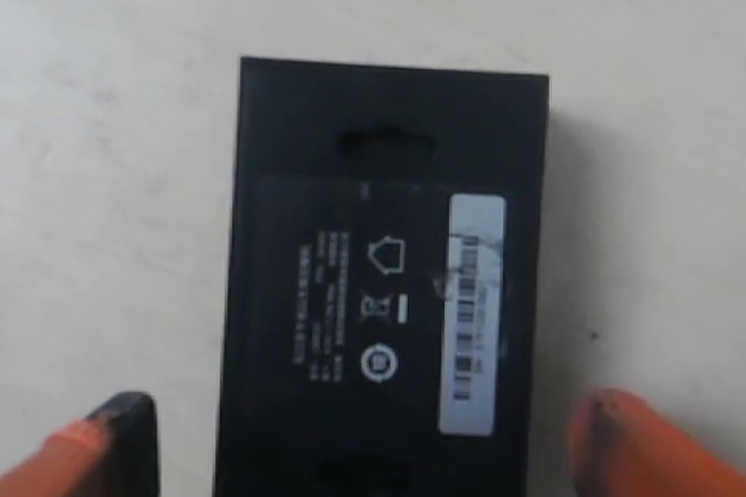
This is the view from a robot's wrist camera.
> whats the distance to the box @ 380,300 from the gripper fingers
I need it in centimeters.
2.3 centimeters
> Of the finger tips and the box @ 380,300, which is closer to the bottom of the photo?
the finger tips
